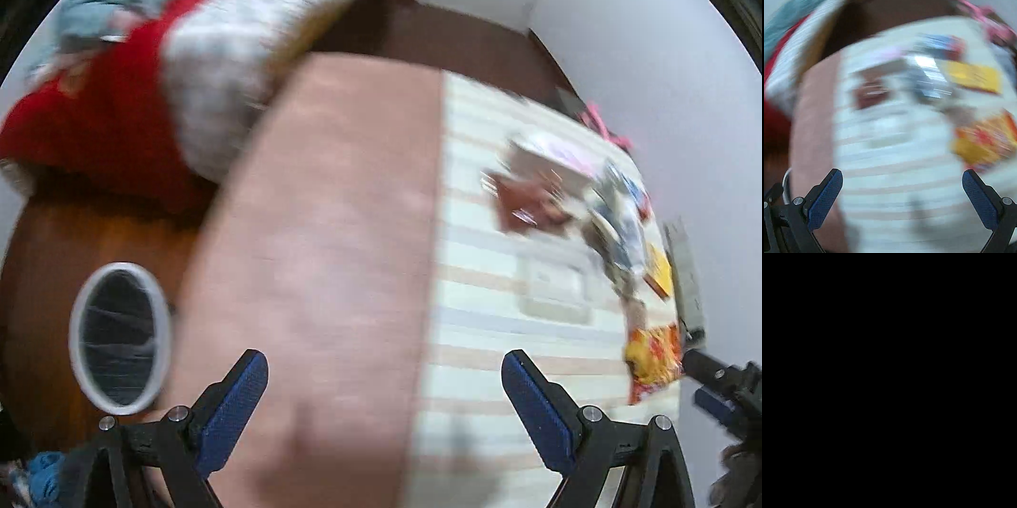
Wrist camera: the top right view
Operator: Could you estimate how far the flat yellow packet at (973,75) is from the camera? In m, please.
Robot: 0.217 m.
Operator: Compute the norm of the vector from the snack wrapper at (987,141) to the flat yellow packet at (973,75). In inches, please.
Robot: 4.8 in.
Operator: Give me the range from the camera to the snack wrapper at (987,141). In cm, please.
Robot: 17.2 cm.
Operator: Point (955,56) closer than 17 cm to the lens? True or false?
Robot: False.
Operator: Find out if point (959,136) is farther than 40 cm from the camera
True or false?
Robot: False.
